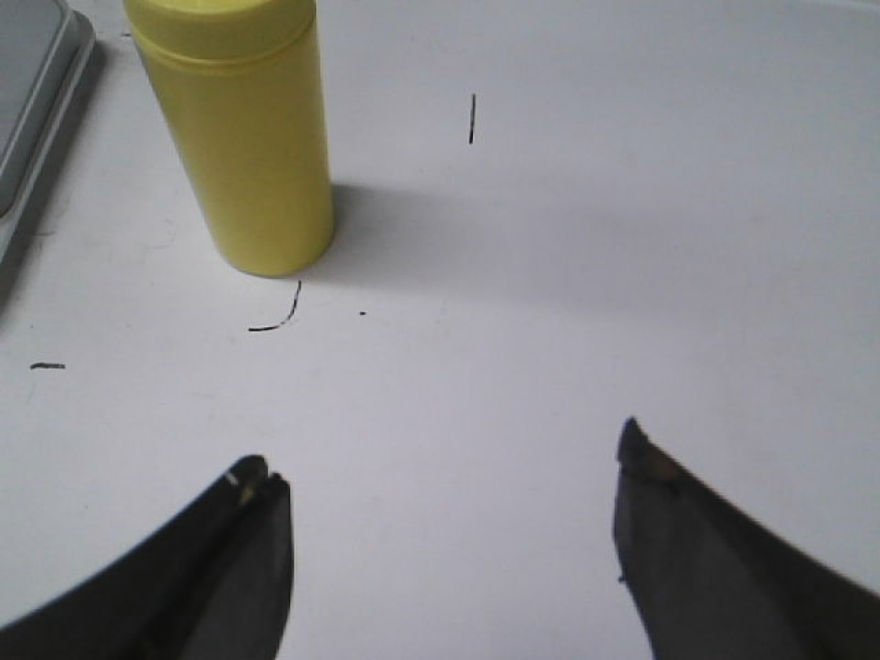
Q1. How should I move, left or right, to get my gripper in line with the bottle @ <234, 68>?
A1. Left.

Q2. How far must the jaws travel forward to reach the level of the bottle @ <234, 68>?
A2. 13.8 centimetres.

